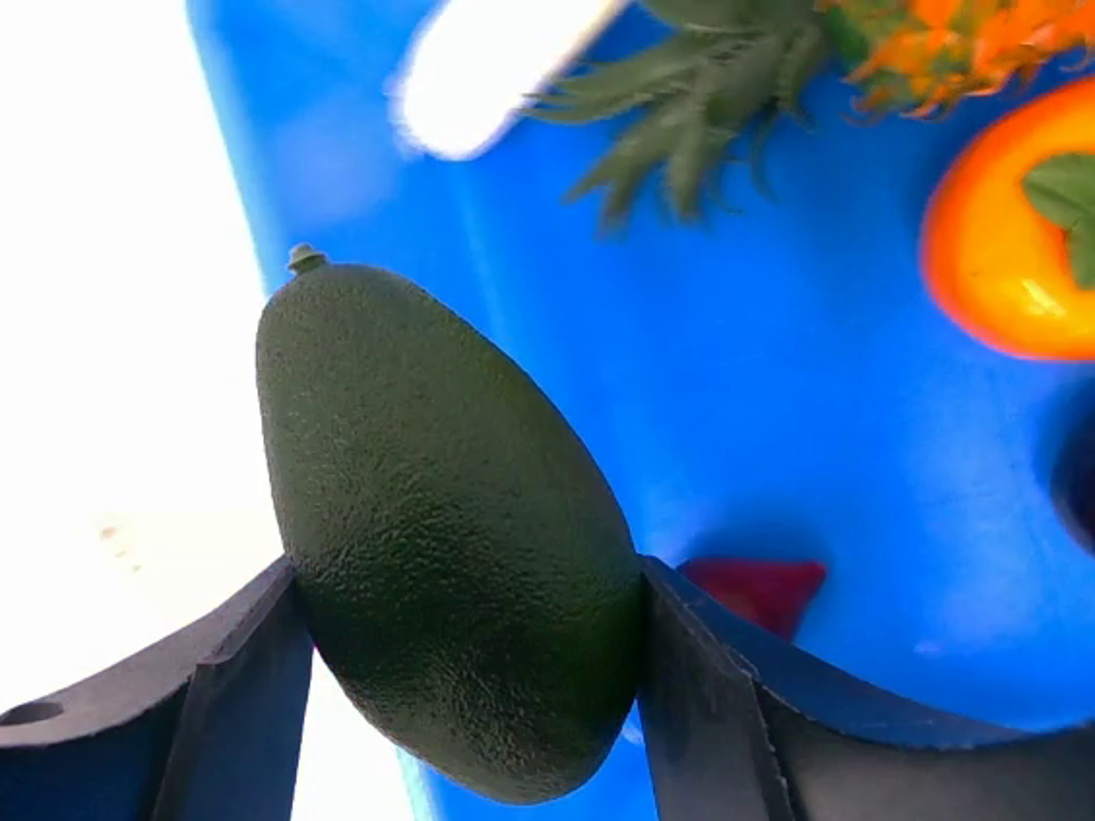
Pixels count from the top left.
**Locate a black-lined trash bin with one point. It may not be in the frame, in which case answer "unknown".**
unknown

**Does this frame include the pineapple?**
yes

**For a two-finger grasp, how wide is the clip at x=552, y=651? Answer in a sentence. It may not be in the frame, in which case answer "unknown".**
unknown

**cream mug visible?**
no

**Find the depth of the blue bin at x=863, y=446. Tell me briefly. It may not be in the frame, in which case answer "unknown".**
Maybe 29.0 cm.

